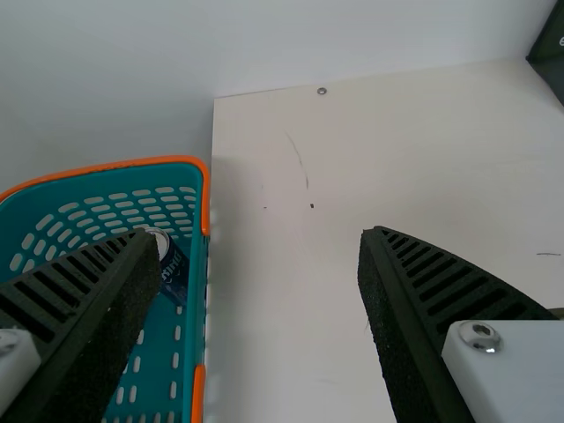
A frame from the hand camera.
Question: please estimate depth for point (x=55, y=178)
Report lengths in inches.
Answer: 17.3

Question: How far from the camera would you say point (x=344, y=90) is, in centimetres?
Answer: 52.3

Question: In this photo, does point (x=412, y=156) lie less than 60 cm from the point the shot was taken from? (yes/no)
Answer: yes

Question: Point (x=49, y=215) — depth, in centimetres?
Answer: 46.0

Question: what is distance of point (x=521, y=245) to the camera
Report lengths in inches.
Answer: 14.5

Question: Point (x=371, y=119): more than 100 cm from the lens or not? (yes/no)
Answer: no

